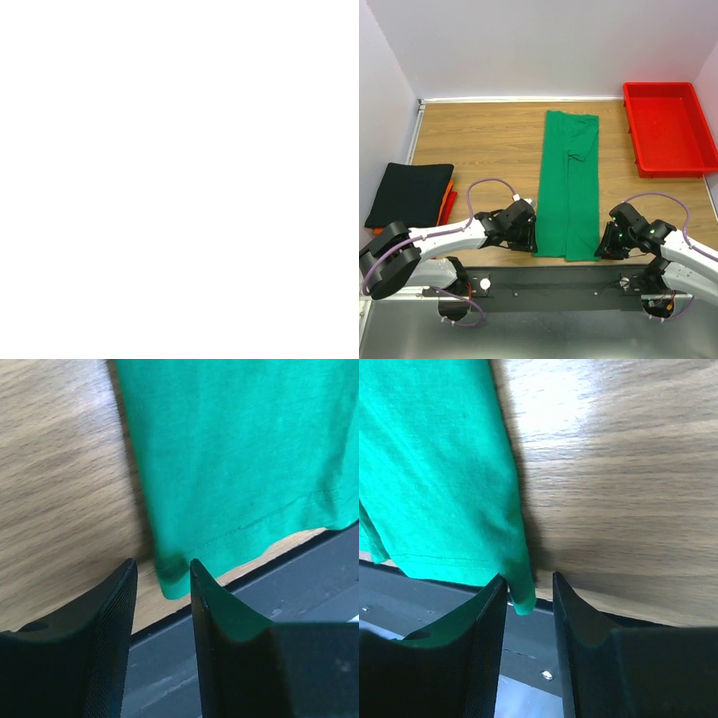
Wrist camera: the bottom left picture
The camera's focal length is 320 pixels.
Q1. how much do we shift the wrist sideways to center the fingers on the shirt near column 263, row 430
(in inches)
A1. Right: 1.8 inches.

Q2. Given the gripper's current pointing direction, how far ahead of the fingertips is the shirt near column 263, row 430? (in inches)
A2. 1.6 inches.

